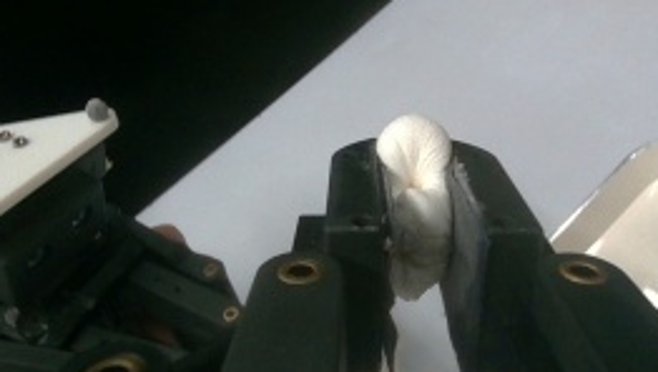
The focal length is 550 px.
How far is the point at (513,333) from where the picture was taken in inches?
3.1 inches
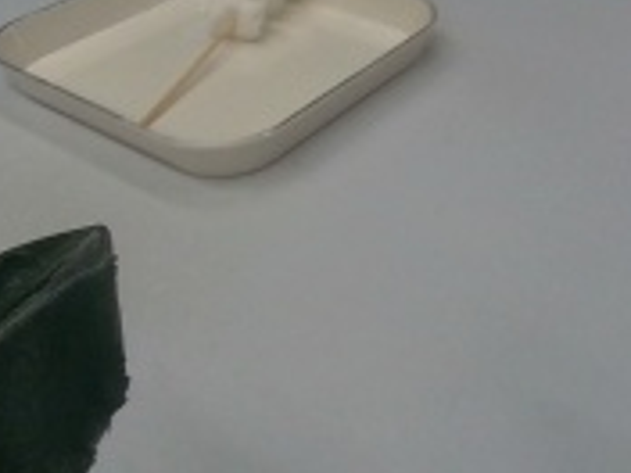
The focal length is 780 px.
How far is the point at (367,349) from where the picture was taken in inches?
8.6 inches
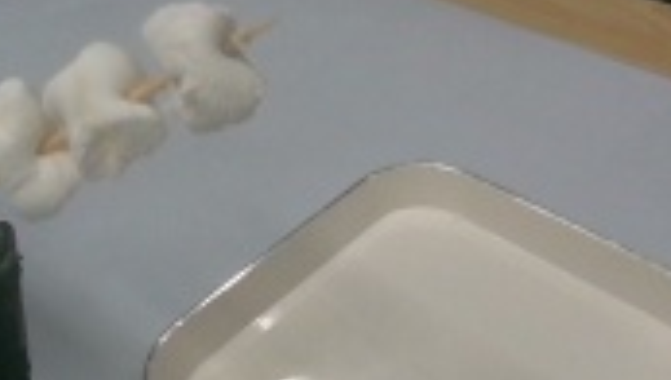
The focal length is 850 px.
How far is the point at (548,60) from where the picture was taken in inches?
16.3 inches
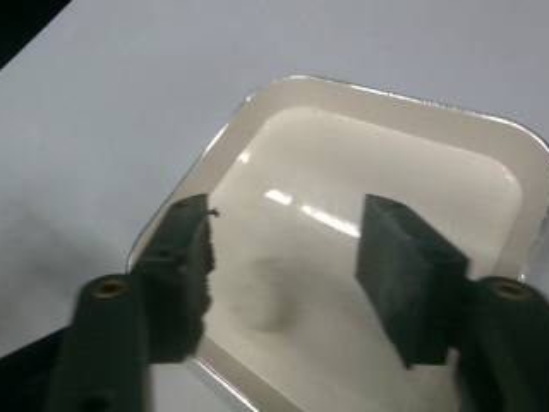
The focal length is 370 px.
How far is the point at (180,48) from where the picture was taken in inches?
11.4 inches
